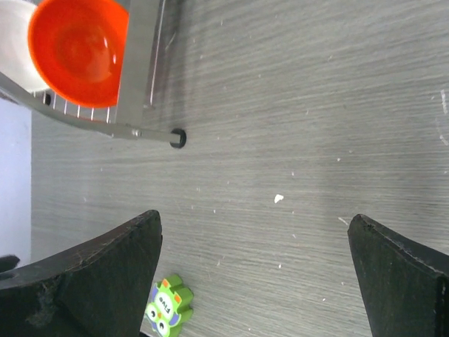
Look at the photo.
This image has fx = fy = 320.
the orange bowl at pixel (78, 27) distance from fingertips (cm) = 30
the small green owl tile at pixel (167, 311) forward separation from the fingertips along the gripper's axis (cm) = 4
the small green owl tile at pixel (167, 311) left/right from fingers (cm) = left 10
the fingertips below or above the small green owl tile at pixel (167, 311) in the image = above
